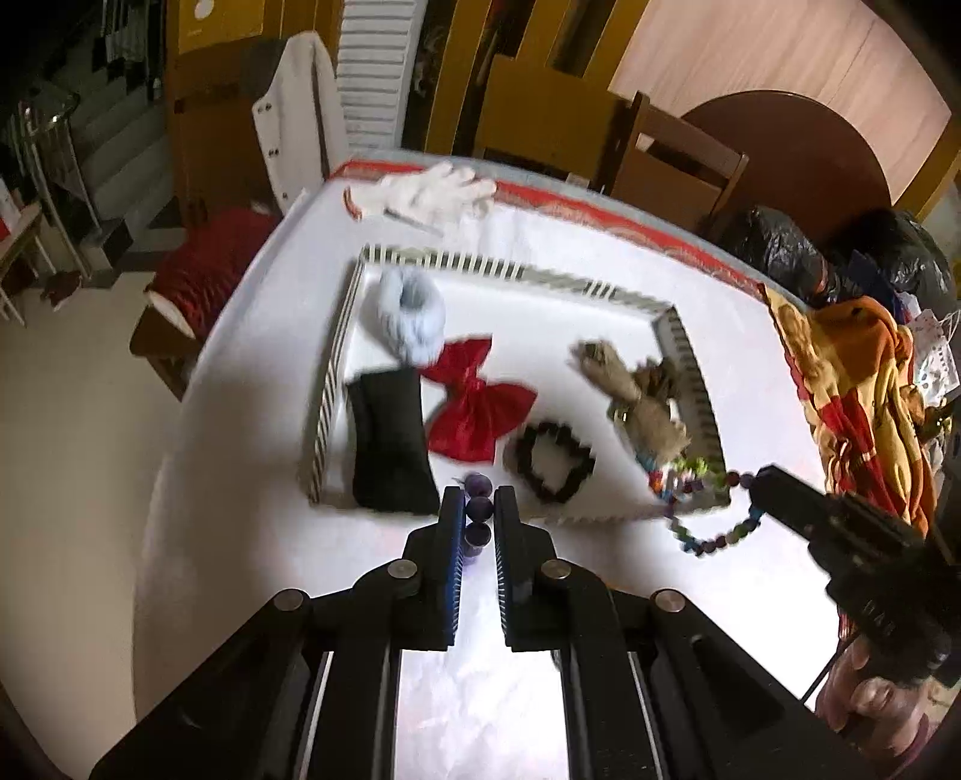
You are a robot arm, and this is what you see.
Operator: Which has the larger depth value, the fluffy pale-blue scrunchie @ column 408, row 299 or the white glove @ column 442, row 193? Answer in a sentence.
Robot: In terms of distance to the camera, between the fluffy pale-blue scrunchie @ column 408, row 299 and the white glove @ column 442, row 193 the larger belongs to the white glove.
Operator: For a two-finger grasp, how wide is the fluffy pale-blue scrunchie @ column 408, row 299? I need it in cm. Tell me briefly.
Robot: The fluffy pale-blue scrunchie @ column 408, row 299 measures 4.7 cm across.
Operator: Give the 3D distance separating the fluffy pale-blue scrunchie @ column 408, row 299 and the white glove @ column 442, row 193. I need it in cm. Answer in a sentence.
Robot: Going straight from the fluffy pale-blue scrunchie @ column 408, row 299 to the white glove @ column 442, row 193 covers 23.2 cm.
Operator: What's the camera depth reading for the red velvet bow @ column 482, row 413? I need it in cm. Answer in a sentence.
Robot: The red velvet bow @ column 482, row 413 has a depth from the camera of 26.5 cm.
